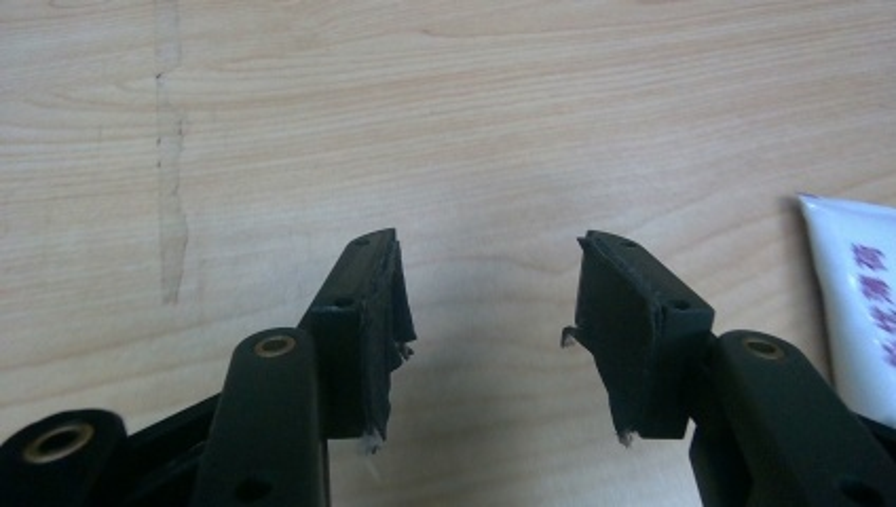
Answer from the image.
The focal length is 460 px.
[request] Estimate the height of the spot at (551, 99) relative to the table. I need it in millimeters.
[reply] ~0 mm
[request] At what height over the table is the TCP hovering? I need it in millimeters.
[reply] ~28 mm
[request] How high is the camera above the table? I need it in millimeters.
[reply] ~135 mm
